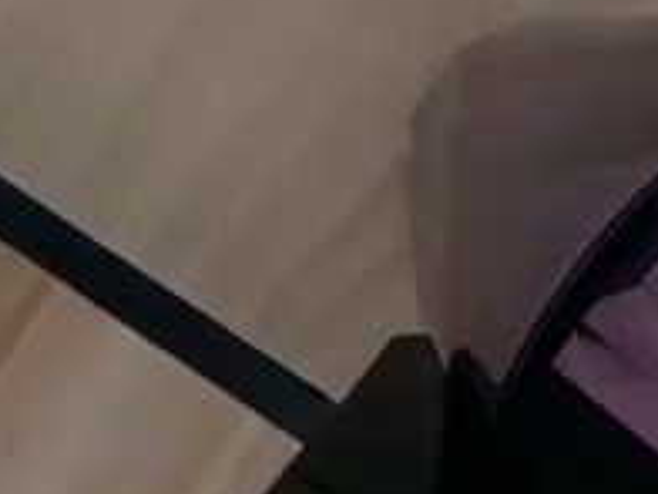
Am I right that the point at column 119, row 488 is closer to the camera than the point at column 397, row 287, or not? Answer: No.
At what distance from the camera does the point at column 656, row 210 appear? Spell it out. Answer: Eight centimetres.
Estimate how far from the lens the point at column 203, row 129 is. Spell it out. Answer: Twenty-four centimetres.
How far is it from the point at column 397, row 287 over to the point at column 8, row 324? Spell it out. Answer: Twenty centimetres.
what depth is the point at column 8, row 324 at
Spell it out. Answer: Forty centimetres.
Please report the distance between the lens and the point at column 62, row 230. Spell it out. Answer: Twenty-five centimetres.
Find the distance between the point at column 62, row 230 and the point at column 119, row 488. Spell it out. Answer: Eighteen centimetres.
